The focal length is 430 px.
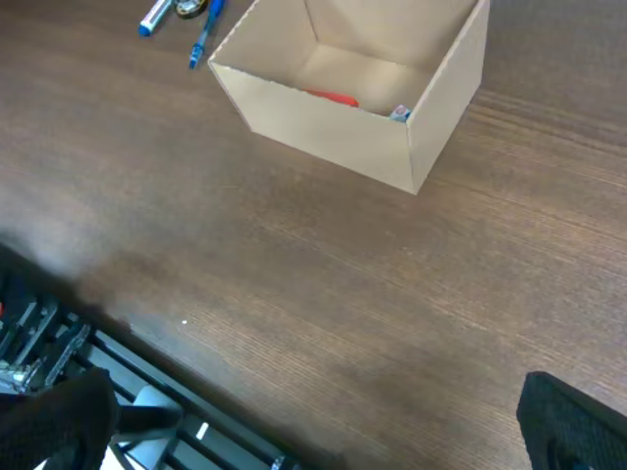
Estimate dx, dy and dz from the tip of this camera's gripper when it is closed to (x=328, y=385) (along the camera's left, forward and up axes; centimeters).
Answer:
(-1.1, 23.7, -8.4)

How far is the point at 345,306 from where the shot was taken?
353 millimetres

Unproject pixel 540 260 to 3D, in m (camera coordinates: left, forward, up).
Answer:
(-0.176, 0.325, -0.020)

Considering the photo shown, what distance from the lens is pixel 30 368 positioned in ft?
1.262

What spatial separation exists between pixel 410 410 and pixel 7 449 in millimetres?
289

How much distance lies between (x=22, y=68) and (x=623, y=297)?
2.562ft

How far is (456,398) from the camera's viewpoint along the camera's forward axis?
30.4 cm

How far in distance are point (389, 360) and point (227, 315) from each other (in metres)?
0.147

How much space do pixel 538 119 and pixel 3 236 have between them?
0.585m

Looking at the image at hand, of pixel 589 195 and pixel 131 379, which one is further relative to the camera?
pixel 131 379

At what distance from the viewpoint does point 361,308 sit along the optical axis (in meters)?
0.349

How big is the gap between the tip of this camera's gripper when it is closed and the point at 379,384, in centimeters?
24.6

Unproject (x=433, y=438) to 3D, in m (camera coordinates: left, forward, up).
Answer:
(-0.085, 0.299, -0.144)

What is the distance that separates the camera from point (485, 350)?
12.25 inches

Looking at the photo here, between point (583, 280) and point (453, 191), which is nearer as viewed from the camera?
point (583, 280)

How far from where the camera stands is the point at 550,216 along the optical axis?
0.336 metres

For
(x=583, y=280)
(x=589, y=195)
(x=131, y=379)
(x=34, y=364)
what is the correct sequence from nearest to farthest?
(x=583, y=280)
(x=589, y=195)
(x=131, y=379)
(x=34, y=364)

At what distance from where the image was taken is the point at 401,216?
14.59 inches

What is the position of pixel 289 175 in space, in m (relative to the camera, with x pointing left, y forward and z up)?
(0.024, 0.420, 0.059)

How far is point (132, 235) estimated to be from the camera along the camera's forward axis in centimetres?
44.4

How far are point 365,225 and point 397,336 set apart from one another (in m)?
0.101

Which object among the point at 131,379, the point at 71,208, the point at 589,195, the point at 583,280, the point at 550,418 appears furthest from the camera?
the point at 71,208

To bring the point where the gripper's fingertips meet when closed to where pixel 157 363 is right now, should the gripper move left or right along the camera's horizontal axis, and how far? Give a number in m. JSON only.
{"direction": "left", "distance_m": 0.140}

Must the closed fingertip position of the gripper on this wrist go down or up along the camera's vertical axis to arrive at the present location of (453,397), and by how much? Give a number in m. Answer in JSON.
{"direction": "down", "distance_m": 0.083}

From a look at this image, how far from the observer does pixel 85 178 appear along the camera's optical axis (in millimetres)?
496

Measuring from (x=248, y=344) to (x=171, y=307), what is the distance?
88mm

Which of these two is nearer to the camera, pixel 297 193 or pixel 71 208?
pixel 297 193
